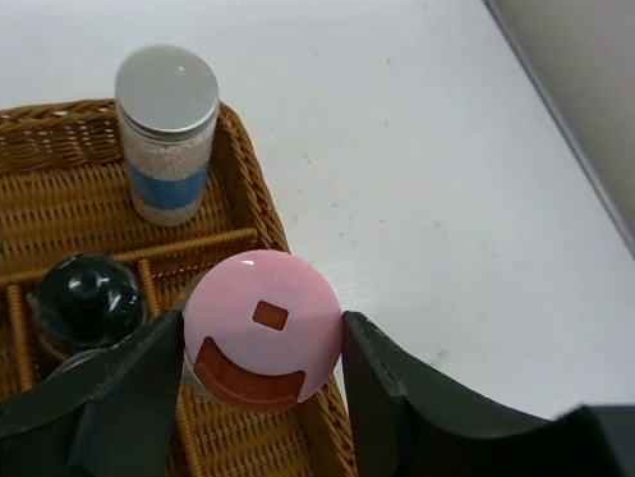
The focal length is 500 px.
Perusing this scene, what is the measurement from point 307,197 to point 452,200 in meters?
0.16

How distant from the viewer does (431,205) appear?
1.692 feet

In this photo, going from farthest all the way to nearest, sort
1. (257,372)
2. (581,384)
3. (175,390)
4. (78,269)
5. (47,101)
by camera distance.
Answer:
(581,384), (47,101), (78,269), (257,372), (175,390)

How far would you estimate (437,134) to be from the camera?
0.56 m

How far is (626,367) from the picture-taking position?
1.681ft

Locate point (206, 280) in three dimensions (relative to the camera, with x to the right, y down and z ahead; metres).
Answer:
(-0.032, 0.012, 0.139)

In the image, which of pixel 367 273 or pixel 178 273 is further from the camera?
pixel 367 273

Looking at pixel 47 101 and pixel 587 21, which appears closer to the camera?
pixel 47 101

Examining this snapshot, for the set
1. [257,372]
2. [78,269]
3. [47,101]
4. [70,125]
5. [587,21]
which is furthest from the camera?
[587,21]

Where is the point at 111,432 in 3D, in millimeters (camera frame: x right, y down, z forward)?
(-24, 23, 56)

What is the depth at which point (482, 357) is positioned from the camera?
1.511 feet

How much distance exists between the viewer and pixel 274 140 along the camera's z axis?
19.13 inches

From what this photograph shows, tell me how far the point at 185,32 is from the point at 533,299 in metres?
0.44

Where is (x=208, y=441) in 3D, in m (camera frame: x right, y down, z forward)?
(-0.078, 0.147, 0.347)

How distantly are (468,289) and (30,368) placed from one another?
1.240 ft

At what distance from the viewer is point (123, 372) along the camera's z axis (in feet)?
0.30

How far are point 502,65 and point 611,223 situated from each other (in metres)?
0.23

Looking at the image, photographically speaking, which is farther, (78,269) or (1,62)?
(1,62)

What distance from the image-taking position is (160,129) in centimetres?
27.1

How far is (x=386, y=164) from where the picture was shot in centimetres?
51.9

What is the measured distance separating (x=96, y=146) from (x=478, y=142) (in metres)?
0.40

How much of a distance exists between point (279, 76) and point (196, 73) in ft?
0.81

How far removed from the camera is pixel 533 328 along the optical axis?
493 mm
